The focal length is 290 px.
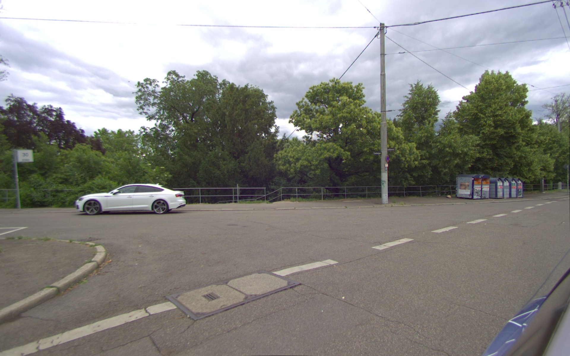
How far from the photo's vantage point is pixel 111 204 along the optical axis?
1322 cm

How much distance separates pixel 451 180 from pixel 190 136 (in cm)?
2631

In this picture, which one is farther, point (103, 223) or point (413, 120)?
point (413, 120)

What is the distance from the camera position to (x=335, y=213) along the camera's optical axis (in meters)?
13.0

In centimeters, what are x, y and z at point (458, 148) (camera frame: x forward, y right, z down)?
(2374, 1428, -205)

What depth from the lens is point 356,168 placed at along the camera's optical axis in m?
24.5

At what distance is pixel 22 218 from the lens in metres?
11.6

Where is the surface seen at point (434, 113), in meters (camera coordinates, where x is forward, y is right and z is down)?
(26.03, 13.56, -5.23)

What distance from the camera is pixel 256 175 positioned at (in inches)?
873

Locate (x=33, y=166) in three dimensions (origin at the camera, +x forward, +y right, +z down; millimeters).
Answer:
(17404, -14627, -464)

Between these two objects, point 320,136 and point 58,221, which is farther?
point 320,136

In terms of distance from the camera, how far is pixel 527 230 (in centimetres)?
853

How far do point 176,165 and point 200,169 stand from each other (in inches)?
80.3

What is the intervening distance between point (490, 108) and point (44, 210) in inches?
1400

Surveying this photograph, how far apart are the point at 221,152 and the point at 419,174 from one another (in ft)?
56.3

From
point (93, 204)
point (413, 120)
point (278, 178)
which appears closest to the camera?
point (93, 204)

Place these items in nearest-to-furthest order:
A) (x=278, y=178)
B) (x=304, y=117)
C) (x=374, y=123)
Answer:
(x=374, y=123), (x=304, y=117), (x=278, y=178)

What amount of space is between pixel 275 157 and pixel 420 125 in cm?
1267

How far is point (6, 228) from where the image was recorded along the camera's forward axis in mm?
9395

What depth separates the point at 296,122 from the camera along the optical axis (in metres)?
24.1

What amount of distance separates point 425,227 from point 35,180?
19.2 meters

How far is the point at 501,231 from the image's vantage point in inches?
323

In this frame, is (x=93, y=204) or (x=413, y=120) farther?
(x=413, y=120)
